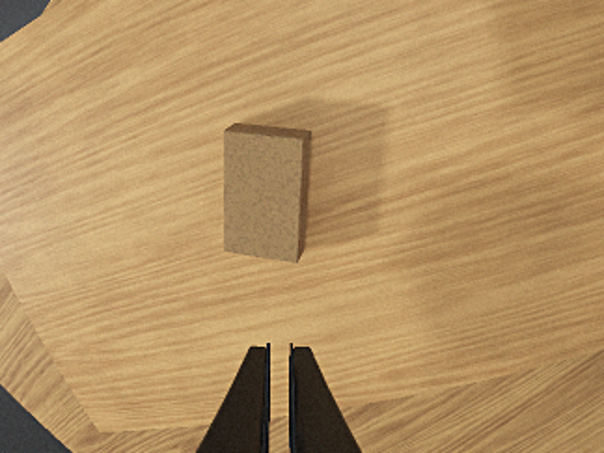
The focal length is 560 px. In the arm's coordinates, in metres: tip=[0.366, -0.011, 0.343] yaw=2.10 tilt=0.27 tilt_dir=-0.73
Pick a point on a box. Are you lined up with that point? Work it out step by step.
Box: pixel (265, 191)
Where the gripper would land: (387, 111)
Error right in the picture ≈ -0.073 m
Error up in the picture ≈ -0.054 m
Picture right, in the arm's axes = (cos(yaw), sin(yaw)) = (cos(2.10), sin(2.10)) = (-0.505, 0.863)
Picture up, in the arm's axes = (-sin(yaw), cos(yaw)) = (-0.863, -0.505)
Move = error right × picture right + error up × picture up = -0.073 × (-0.505, 0.863) + (-0.054) × (-0.863, -0.505) = (0.083, -0.036) m
Target = tip + move = (0.366, -0.011) + (0.083, -0.036) = (0.449, -0.047) m
Distance to move = √(0.083² + (-0.036)²) = 0.090 m
Lined up (within 0.02 m)? 0.090 ≥ 0.02, so no
